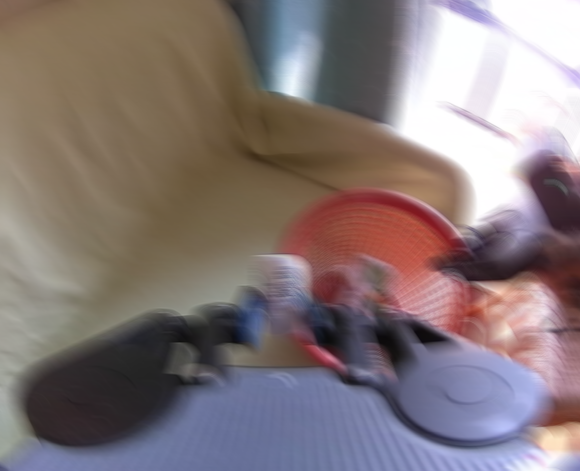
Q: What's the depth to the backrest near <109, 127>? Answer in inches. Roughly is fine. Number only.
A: 11
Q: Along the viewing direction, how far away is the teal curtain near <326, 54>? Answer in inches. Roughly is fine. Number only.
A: 21
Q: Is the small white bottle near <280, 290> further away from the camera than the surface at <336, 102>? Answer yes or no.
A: no
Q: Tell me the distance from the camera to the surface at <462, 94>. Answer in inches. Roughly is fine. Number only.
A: 63
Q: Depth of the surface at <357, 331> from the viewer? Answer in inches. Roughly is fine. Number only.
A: 3
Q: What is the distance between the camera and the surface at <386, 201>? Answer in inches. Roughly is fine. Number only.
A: 13
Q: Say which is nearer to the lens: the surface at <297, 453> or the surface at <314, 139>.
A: surface at <297, 453>
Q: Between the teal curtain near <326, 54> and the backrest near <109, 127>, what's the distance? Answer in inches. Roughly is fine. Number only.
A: 20
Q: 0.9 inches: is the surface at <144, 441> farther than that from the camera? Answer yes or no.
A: yes
